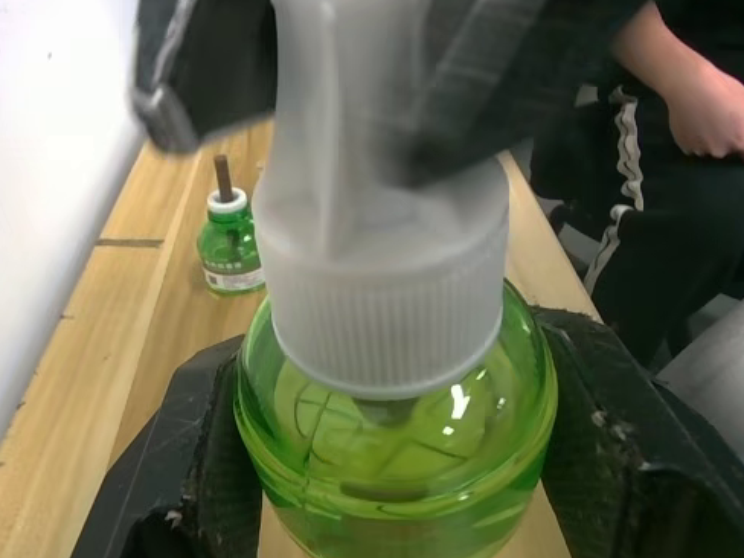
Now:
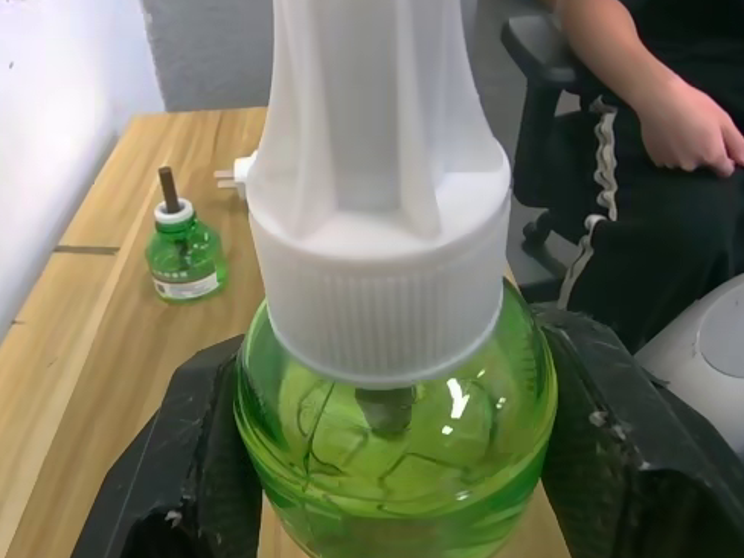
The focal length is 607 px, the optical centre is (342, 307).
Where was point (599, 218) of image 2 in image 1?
[626, 208]
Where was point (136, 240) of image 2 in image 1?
[179, 232]
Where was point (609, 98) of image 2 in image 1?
[630, 88]
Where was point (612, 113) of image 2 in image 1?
[633, 103]
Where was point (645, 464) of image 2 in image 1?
on the gripper
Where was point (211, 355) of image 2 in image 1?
on the gripper
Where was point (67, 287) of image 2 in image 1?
[116, 281]
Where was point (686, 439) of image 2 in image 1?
on the gripper
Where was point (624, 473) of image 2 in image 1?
on the gripper
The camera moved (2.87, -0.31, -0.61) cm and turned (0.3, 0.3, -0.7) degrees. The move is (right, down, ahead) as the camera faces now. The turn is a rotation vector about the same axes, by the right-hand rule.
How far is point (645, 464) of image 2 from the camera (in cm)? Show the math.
Same point in image 1: it moves with the camera, so can't triangulate
Estimated depth ≈ 6.2 cm
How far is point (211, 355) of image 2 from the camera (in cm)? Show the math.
Same point in image 1: it moves with the camera, so can't triangulate
Estimated depth ≈ 8.4 cm
